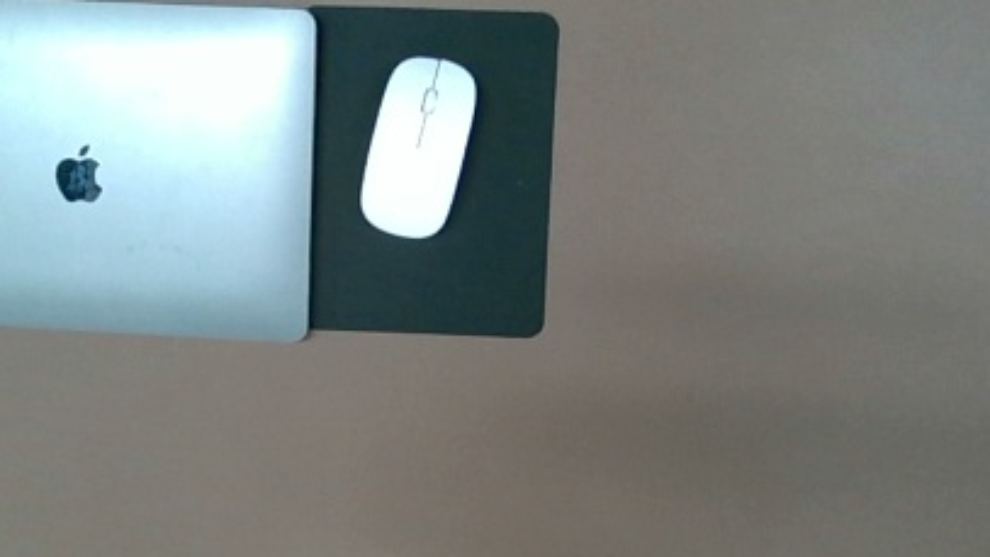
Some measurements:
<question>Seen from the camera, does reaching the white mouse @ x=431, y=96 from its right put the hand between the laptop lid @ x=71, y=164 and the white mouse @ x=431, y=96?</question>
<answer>no</answer>
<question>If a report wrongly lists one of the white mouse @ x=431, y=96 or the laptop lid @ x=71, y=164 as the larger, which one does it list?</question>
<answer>the white mouse</answer>
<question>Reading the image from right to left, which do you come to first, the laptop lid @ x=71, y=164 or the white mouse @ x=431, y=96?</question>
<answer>the white mouse</answer>
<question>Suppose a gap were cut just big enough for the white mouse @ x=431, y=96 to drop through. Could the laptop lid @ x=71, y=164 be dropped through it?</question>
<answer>no</answer>
